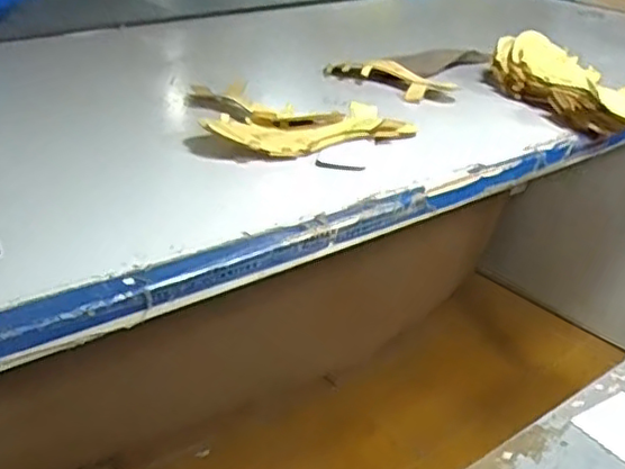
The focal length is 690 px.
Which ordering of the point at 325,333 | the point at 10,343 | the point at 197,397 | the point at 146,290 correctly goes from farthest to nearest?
the point at 325,333, the point at 197,397, the point at 146,290, the point at 10,343

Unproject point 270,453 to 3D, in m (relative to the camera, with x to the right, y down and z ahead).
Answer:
(-0.085, 0.452, 1.355)

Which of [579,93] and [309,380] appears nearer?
[579,93]

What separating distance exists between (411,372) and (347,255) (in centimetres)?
34.2

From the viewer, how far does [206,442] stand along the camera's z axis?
1343 millimetres

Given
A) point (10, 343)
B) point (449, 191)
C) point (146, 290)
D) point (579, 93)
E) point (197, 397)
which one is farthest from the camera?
point (197, 397)

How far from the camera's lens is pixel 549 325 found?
1779 mm

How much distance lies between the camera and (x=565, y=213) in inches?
65.64

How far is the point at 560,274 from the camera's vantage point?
1.715m

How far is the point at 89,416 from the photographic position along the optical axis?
118.5cm

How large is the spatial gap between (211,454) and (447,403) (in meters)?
0.543

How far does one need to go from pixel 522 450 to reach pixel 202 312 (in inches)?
27.68

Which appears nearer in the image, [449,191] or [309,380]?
[449,191]

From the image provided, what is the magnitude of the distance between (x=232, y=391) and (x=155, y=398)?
18.3cm

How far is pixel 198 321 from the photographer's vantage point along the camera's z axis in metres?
1.298

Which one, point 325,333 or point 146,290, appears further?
point 325,333

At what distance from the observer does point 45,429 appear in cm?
112.8

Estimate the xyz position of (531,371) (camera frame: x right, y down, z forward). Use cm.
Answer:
(52.2, 33.3, 159.9)

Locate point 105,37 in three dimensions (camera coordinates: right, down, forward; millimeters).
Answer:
(-319, -294, 1121)

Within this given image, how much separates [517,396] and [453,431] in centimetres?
18.9

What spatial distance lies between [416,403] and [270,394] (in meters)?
0.331

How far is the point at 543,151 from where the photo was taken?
2.580ft

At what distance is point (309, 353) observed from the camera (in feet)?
4.954
